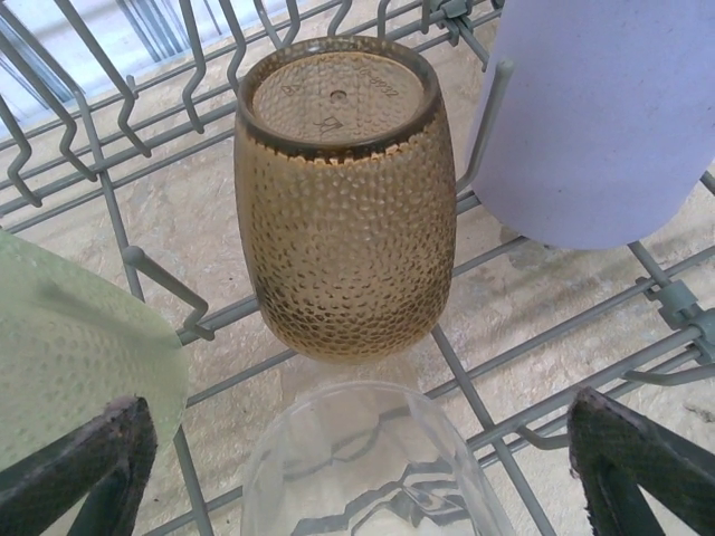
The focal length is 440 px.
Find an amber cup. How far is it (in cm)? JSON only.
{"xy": [343, 153], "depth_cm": 9.3}
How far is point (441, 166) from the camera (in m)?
0.10
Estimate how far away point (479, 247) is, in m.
0.22
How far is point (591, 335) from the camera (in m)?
0.20
